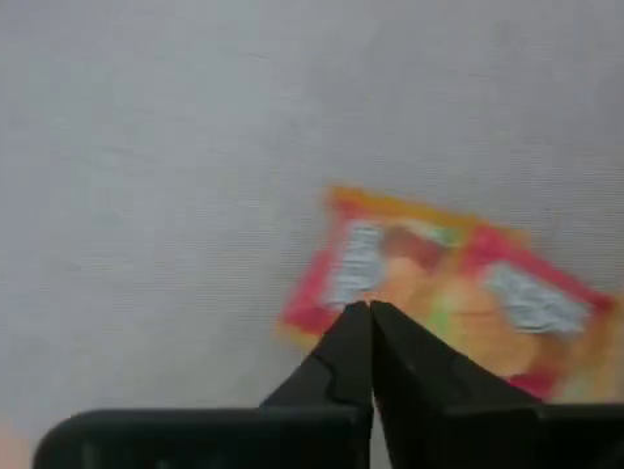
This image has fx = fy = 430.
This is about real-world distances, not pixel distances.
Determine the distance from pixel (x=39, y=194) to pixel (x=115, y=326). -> Around 7.6 cm.
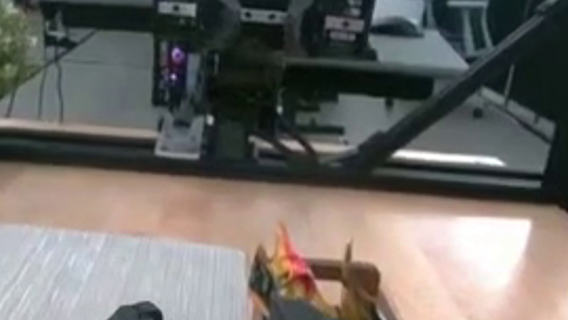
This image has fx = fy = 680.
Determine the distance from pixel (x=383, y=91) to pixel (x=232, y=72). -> Around 53.7 cm.
